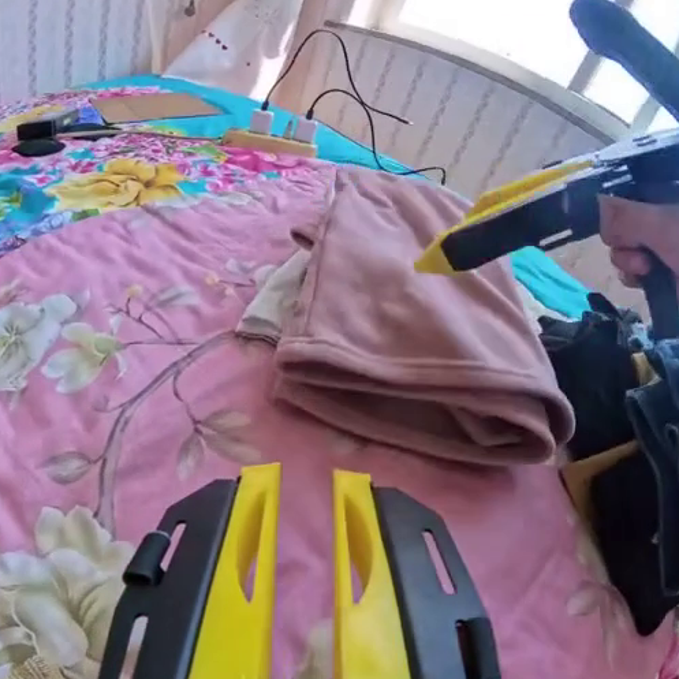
How much distance separates the camera from the spot at x=444, y=469? Tell me briefly. Answer: Around 26.7 cm.
How much distance separates the camera from the spot at x=435, y=469? Tell me briefly. Answer: Around 26.4 cm.
How much distance separates the camera from the spot at x=476, y=548? Tell me briefly. Answer: Around 22.4 cm.
How much distance separates the camera from the spot at x=271, y=189? Tell me briefly. Answer: Around 69.4 cm.
How much distance separates the camera from the spot at x=305, y=537? Tell me briefly. Answer: Around 19.7 cm.
How much distance separates the camera from the spot at x=108, y=164? Tell me briefly. Answer: Around 63.9 cm.
Range to the spot at x=569, y=354? Tell me briefly. Answer: Close to 37.4 cm.
